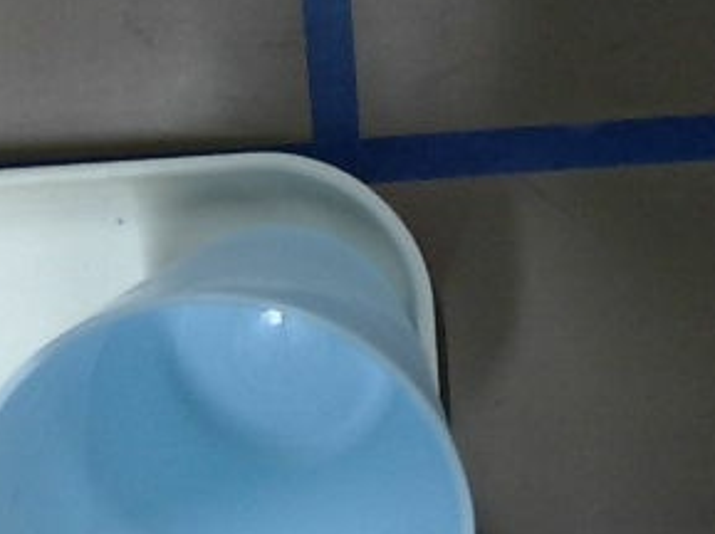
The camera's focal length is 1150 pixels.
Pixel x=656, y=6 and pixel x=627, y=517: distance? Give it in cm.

11.7 cm

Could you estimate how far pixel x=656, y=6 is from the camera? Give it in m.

0.233 m

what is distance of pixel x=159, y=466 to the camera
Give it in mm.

240 mm

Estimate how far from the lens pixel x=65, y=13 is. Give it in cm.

23.9 cm

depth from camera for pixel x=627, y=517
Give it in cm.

26.6 cm

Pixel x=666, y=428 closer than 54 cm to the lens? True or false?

true

